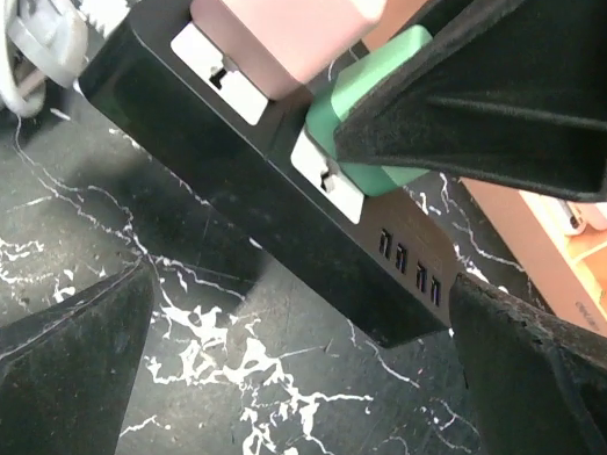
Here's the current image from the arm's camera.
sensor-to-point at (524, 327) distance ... 10.0 centimetres
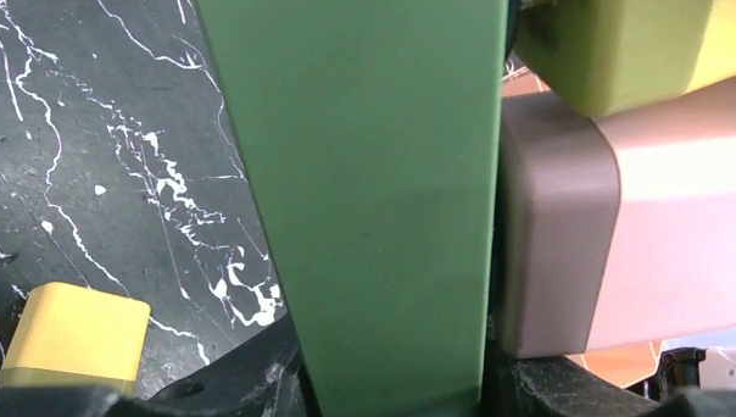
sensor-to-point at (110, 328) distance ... 21.1 centimetres
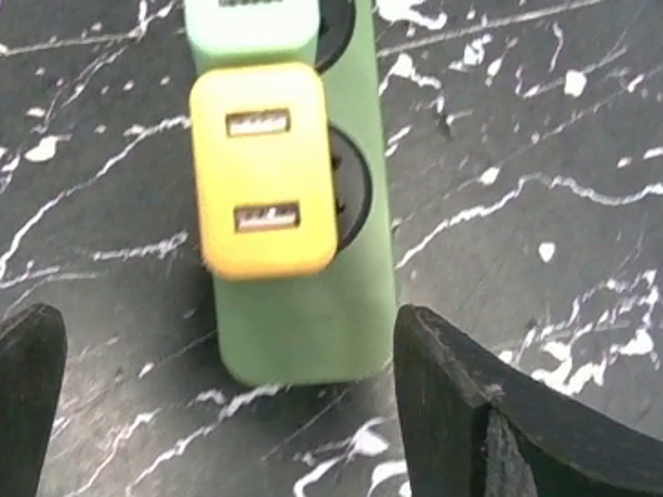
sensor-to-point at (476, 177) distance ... 22.9 centimetres
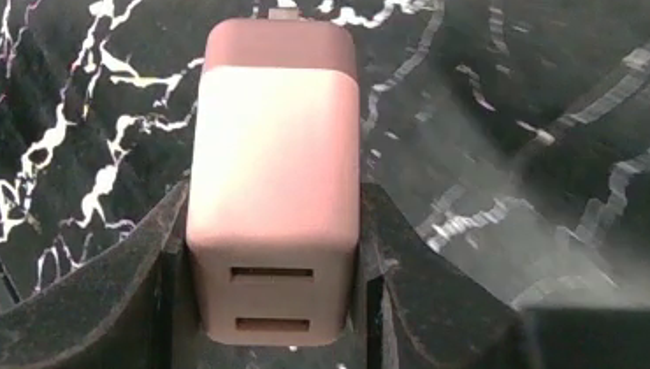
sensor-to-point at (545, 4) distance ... 18.6 centimetres
